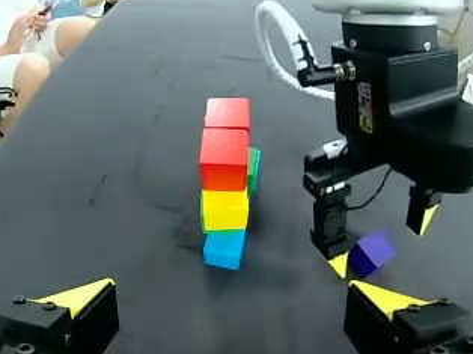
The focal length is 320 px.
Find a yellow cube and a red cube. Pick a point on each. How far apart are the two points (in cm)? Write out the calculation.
Yellow cube: at (223, 207), depth ≈ 21.4 cm
Red cube: at (223, 155), depth ≈ 20.2 cm
Difference in the image plane ≈ 3.4 cm
Depth difference = 21.4 - 20.2 = 1.2 cm
Total distance = √(difference in the image plane² + depth difference²) = √(3.4² + 1.2²) = 3.6 cm
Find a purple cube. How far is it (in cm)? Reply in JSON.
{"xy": [374, 252], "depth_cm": 25.4}
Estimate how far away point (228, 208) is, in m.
0.214
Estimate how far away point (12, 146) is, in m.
0.351
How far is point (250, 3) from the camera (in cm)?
59.9
